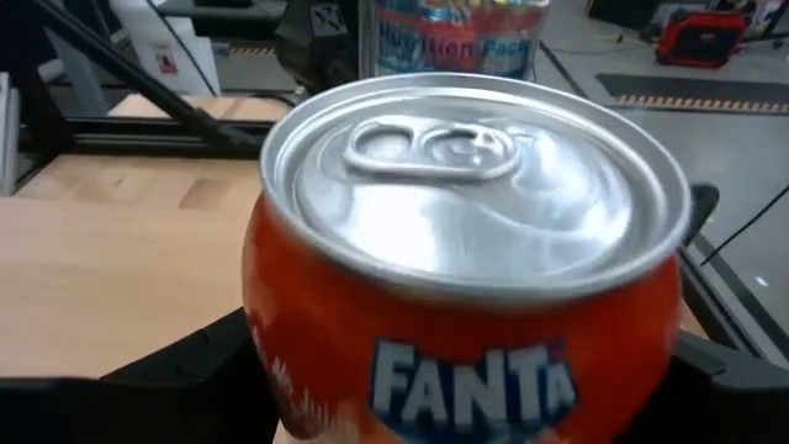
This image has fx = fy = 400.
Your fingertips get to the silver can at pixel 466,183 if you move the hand 0.0 inches right, 1.6 inches up and 1.5 inches back.
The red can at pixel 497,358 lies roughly 2.5 inches from the fingertips.
